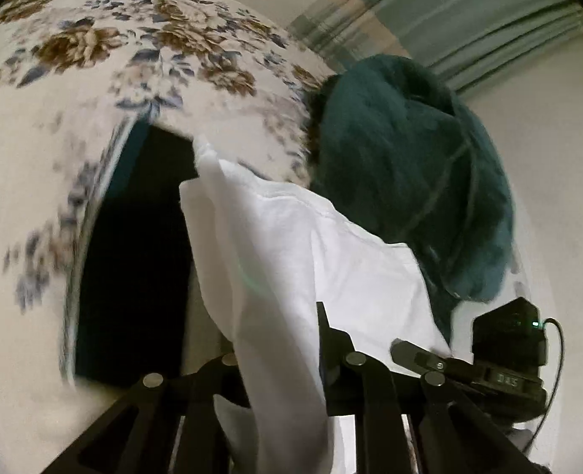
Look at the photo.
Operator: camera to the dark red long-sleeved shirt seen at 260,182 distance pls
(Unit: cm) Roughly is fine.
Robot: I can't tell, because I don't see any dark red long-sleeved shirt.
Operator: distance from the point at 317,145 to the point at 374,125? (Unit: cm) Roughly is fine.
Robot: 14cm.
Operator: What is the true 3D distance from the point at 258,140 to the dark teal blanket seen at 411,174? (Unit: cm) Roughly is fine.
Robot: 30cm.
